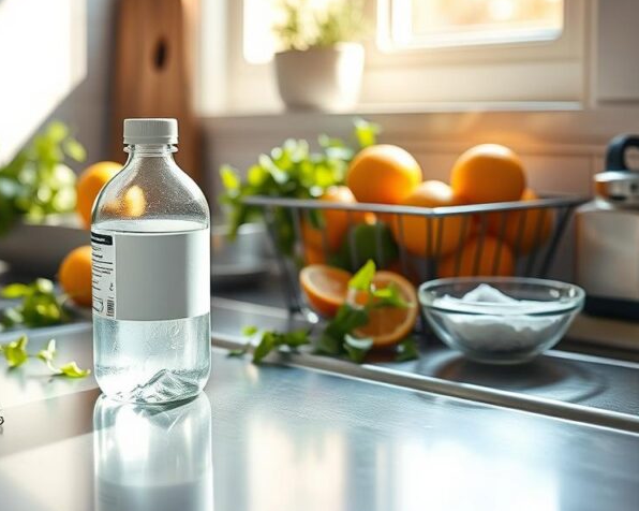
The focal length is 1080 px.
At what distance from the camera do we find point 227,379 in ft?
3.09

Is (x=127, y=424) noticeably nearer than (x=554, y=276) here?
Yes

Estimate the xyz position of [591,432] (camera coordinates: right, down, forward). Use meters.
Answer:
(0.20, 0.13, 0.79)

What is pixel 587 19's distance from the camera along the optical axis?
4.07 feet

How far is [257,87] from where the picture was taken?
71.4 inches

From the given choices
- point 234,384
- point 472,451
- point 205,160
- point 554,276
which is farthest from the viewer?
point 205,160

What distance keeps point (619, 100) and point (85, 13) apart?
98cm

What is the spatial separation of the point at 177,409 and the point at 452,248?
16.3 inches

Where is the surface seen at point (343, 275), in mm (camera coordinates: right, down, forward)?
(26, 21, 1157)

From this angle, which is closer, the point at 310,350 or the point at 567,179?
the point at 310,350

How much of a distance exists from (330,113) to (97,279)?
30.3 inches

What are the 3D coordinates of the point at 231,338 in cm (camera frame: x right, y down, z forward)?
(-9, 8, 109)

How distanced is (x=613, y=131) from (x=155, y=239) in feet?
2.07

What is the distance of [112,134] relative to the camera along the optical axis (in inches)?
73.6

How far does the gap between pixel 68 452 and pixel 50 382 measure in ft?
0.69

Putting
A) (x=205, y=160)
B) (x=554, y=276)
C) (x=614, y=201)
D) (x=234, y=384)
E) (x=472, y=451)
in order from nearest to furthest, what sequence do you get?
1. (x=472, y=451)
2. (x=234, y=384)
3. (x=614, y=201)
4. (x=554, y=276)
5. (x=205, y=160)

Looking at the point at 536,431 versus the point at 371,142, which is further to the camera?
the point at 371,142

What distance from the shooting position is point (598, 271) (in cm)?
110

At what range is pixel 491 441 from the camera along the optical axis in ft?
2.50

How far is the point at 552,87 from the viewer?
4.71ft

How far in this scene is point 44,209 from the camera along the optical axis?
4.90ft

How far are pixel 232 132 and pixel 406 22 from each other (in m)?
0.32

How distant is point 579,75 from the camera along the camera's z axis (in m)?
1.40
